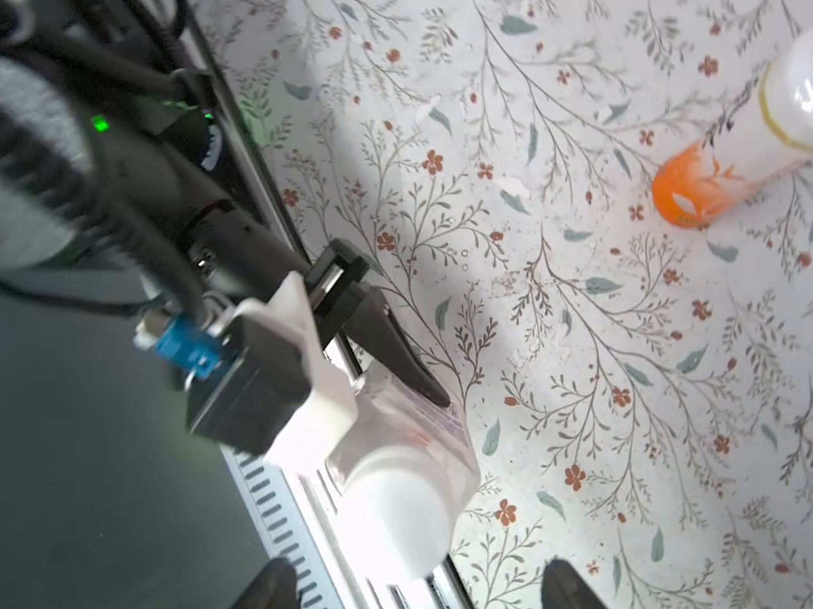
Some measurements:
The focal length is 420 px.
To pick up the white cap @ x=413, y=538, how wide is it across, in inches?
2 inches
